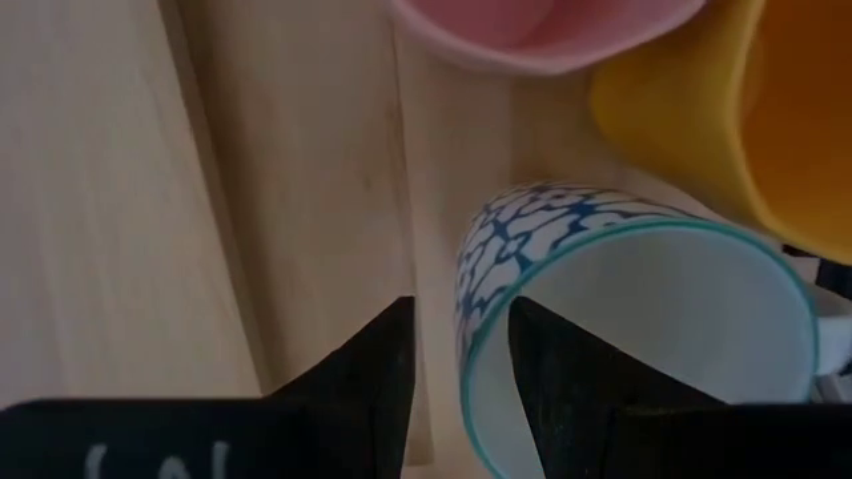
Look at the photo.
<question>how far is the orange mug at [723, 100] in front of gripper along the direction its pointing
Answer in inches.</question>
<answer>0.3 in</answer>
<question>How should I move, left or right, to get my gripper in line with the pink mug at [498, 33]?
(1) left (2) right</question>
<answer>(2) right</answer>
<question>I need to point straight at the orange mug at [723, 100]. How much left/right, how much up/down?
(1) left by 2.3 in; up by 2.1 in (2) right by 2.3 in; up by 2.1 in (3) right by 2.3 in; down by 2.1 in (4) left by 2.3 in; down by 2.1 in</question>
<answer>(2) right by 2.3 in; up by 2.1 in</answer>
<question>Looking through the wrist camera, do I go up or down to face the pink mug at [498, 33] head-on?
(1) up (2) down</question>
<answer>(1) up</answer>
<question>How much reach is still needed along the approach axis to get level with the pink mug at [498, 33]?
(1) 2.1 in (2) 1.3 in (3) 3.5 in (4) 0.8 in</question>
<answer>(3) 3.5 in</answer>
